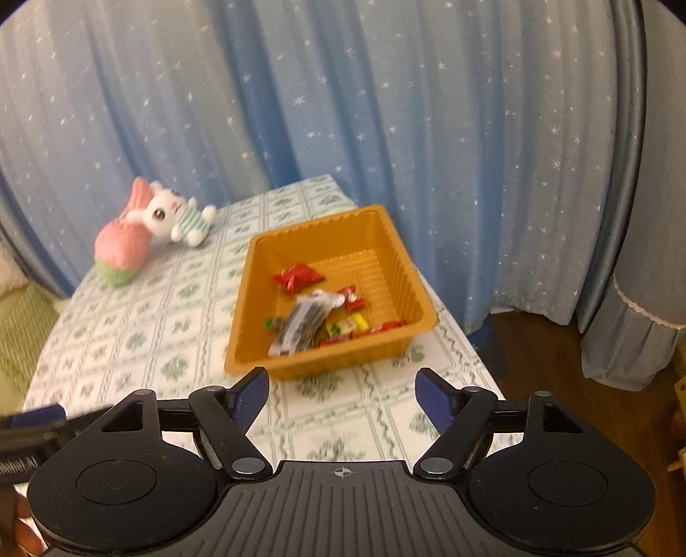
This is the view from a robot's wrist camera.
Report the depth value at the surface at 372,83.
roughly 70.7cm

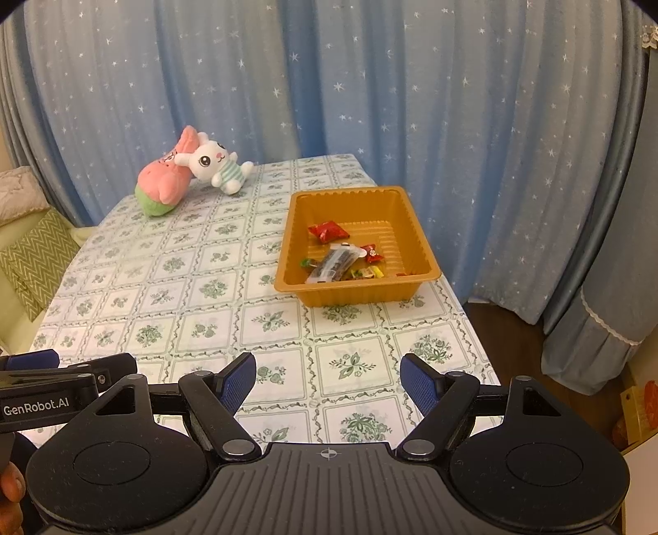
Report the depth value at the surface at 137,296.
roughly 48.9cm

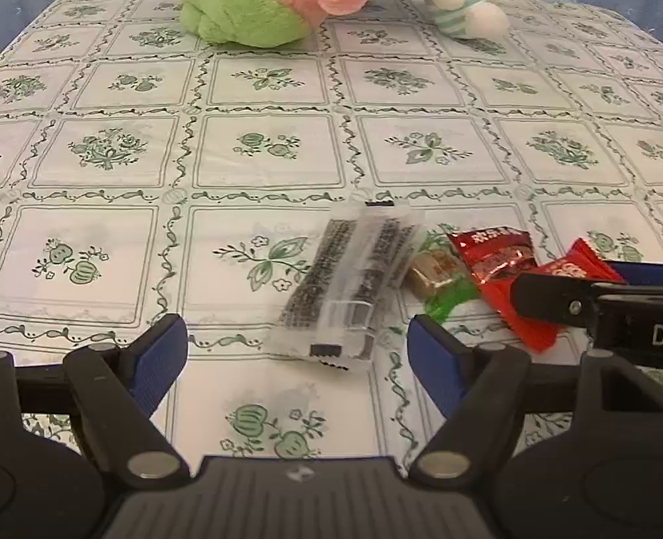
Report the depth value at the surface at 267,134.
roughly 29.7cm

